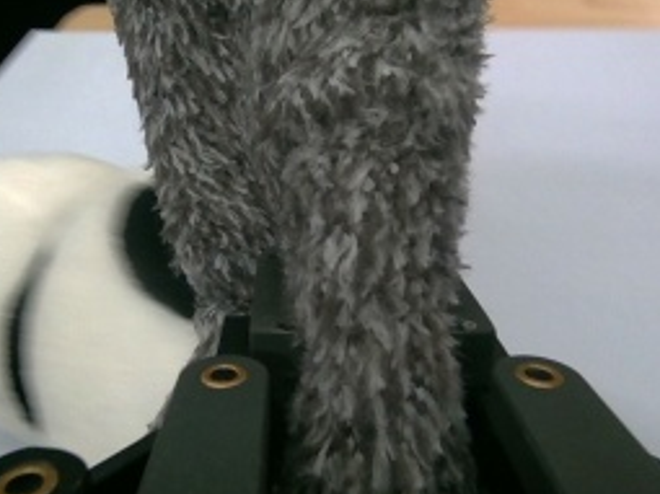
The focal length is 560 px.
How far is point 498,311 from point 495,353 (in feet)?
0.586

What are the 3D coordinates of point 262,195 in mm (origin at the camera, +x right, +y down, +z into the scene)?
(-12, -9, 97)

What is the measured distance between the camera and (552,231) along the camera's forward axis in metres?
0.266

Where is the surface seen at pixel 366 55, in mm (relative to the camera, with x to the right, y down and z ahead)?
(4, -24, 70)

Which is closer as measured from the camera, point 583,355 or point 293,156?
point 293,156

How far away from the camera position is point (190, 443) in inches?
2.36

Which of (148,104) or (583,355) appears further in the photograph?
(583,355)

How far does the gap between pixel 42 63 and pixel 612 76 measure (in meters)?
0.503

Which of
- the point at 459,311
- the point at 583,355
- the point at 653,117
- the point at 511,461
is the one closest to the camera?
the point at 511,461

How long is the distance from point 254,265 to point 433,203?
43mm

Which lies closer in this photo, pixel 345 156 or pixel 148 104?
pixel 345 156

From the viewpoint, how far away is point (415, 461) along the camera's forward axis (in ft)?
0.228

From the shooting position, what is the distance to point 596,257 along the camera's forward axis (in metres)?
0.252

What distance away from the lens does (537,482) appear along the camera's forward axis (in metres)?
0.059

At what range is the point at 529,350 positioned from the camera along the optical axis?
0.241m

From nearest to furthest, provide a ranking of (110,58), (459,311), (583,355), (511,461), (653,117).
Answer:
(511,461)
(459,311)
(583,355)
(653,117)
(110,58)

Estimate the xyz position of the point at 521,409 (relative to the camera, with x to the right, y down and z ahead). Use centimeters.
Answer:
(2.2, 1.9, 6.7)

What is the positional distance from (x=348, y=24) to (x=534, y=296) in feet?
0.677

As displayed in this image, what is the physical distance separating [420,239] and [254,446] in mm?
31

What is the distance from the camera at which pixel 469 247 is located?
10.83 inches

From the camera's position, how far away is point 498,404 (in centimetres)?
7.1

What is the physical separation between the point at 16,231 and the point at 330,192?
0.569 feet

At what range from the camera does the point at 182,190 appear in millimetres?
100
